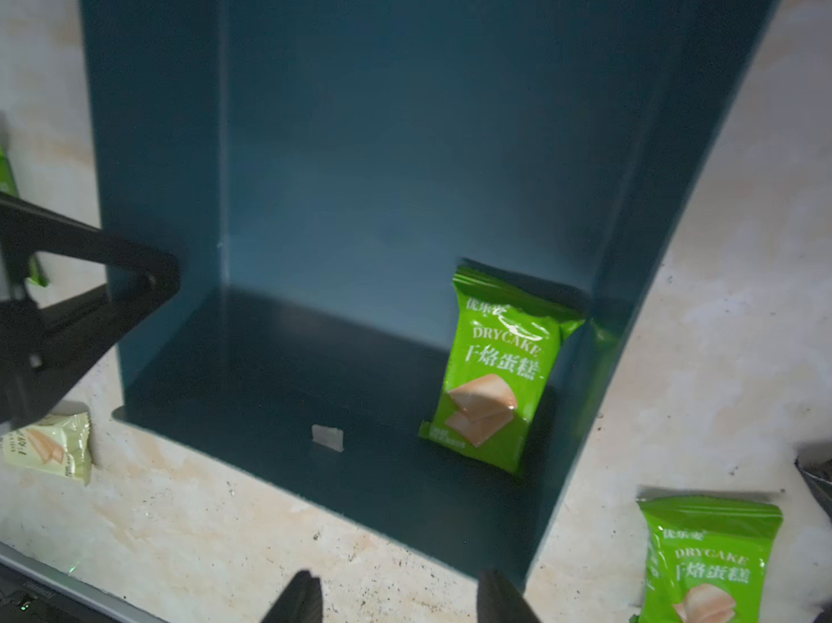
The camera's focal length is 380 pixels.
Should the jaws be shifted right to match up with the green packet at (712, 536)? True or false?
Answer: True
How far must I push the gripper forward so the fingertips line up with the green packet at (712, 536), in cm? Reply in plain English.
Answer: Close to 5.6 cm.
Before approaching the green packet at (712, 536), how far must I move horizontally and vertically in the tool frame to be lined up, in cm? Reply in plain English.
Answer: Go 13.2 cm right and 5.5 cm down.
